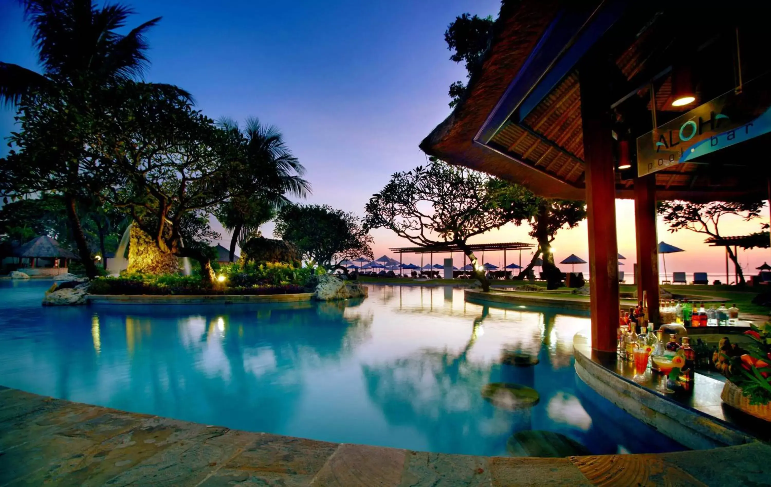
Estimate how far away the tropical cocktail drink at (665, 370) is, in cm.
260.7
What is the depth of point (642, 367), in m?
2.82
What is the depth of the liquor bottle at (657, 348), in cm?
274.6
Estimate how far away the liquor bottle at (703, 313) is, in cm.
456.2
